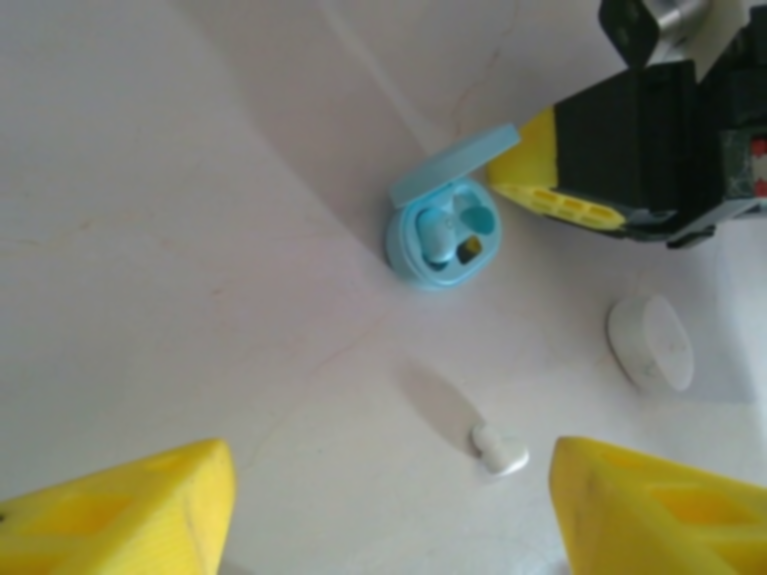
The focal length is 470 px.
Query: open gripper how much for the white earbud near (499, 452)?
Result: About 15 mm.
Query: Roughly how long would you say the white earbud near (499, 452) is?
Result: About 25 mm.
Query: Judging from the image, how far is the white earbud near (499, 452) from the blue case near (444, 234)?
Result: About 95 mm.
